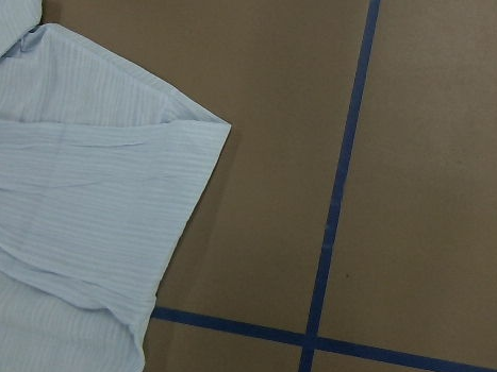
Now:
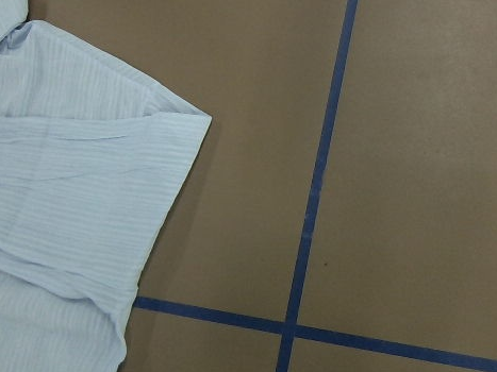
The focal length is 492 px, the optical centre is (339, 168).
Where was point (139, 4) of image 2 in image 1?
[156, 9]
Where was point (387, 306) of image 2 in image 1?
[409, 319]
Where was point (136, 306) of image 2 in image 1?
[154, 317]
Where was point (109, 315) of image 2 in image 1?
[127, 326]
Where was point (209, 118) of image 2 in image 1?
[228, 126]
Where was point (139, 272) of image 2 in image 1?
[158, 282]
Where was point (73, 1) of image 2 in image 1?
[89, 4]
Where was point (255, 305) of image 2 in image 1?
[276, 317]
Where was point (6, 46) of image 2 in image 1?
[19, 49]
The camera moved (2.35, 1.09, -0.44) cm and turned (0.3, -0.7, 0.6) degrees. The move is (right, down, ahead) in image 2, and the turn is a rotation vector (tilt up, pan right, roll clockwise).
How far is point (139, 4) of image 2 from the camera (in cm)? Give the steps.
Match in image 1: (156, 9)
Lens distortion: small
Without the rotation = (156, 9) rotated by (-0.3, 0.7, -0.6) degrees = (161, 14)
Shift in x = 161 - 139 = 22 px
Pixels from centre = 161 - 339 = -178 px
Depth = (focal length × move right - pixels from centre × move ahead) / shift = (492 × 2.35 - (-178) × (-0.44)) / 22 = (1156.2 - 78.32) / 22 = 1077.88 / 22 = 49.0 cm
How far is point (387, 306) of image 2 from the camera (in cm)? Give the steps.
Match in image 1: (409, 319)
Lens distortion: small
Without the rotation = (409, 319) rotated by (-0.3, 0.7, -0.6) degrees = (417, 321)
Shift in x = 417 - 387 = 30 px
Pixels from centre = 417 - 339 = 78 px
Depth = (focal length × move right - pixels from centre × move ahead) / shift = (492 × 2.35 - 78 × (-0.44)) / 30 = (1156.2 - (-34.32)) / 30 = 1190.52 / 30 = 39.7 cm
